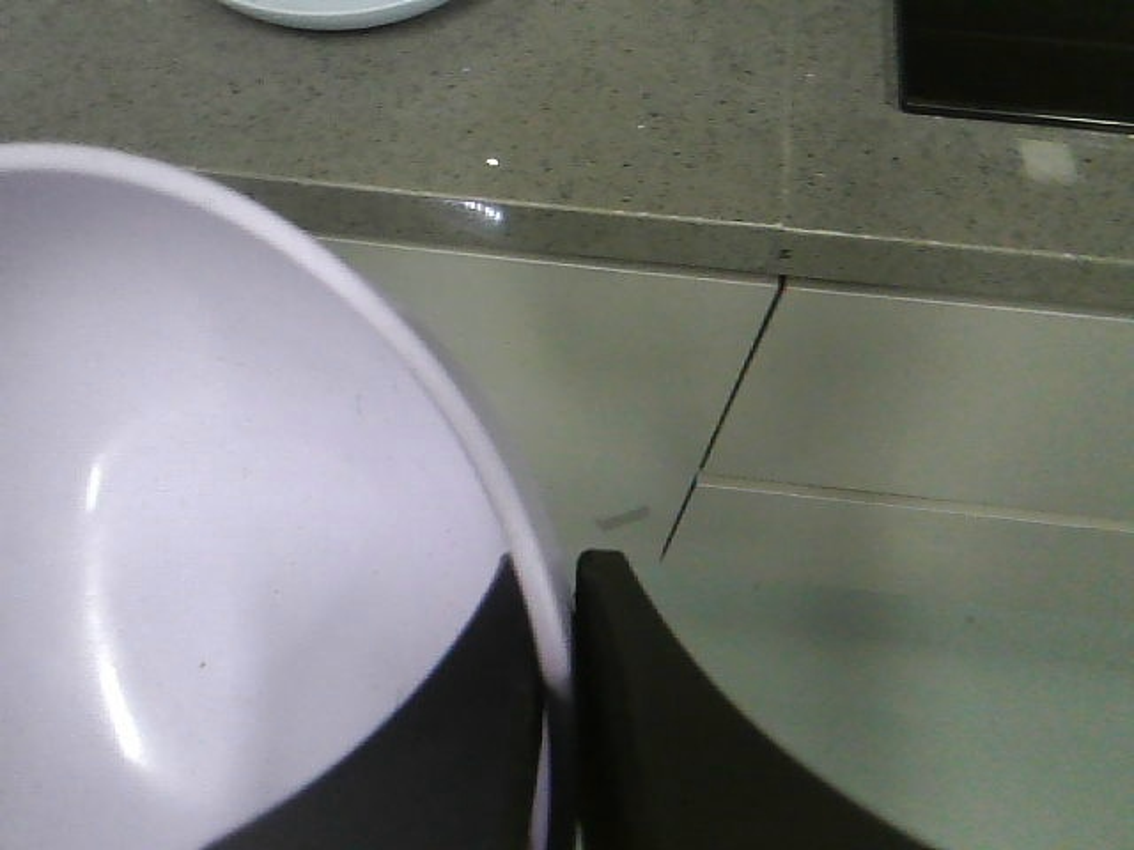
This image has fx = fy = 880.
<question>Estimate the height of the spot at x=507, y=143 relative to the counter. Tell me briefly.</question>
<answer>Its height is 0.0 cm.</answer>
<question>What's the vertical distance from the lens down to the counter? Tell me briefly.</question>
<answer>The camera is at 37.7 cm.</answer>
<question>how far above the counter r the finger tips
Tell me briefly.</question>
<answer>The tips are 25.5 cm up.</answer>
